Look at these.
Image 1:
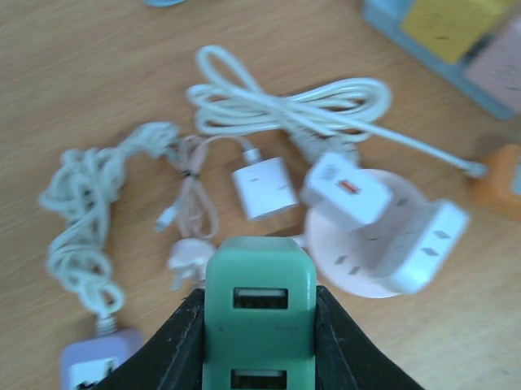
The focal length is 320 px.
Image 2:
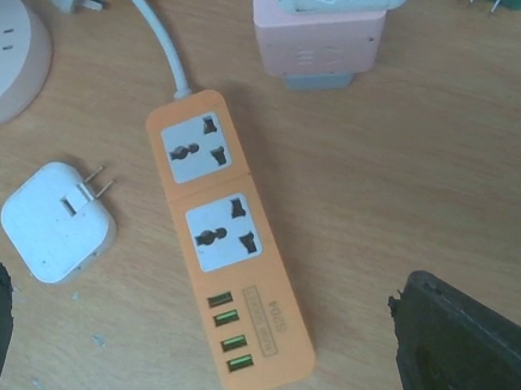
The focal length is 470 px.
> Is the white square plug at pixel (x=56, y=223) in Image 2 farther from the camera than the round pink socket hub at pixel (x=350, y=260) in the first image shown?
Yes.
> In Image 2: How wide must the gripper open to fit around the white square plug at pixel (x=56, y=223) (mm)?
71 mm.
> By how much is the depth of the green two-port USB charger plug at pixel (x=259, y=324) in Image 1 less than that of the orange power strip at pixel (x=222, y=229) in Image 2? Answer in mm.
174 mm.
